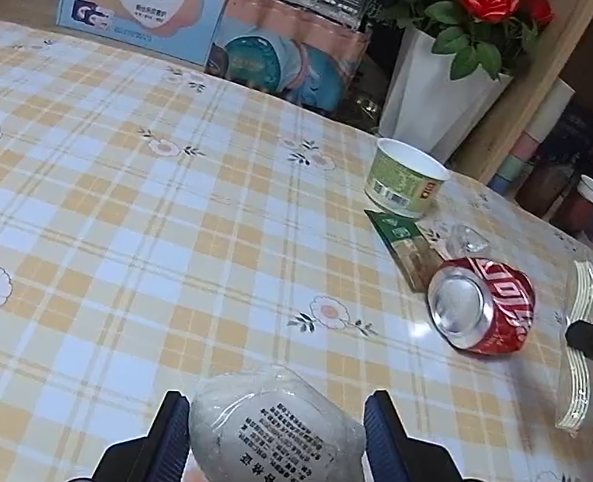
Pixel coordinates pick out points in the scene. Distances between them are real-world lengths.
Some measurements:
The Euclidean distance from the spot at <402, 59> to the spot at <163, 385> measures 597 millimeters.
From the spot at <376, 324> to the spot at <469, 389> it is 92 millimeters.
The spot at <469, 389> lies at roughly 346 millimeters from the camera.
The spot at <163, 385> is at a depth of 250 millimeters.
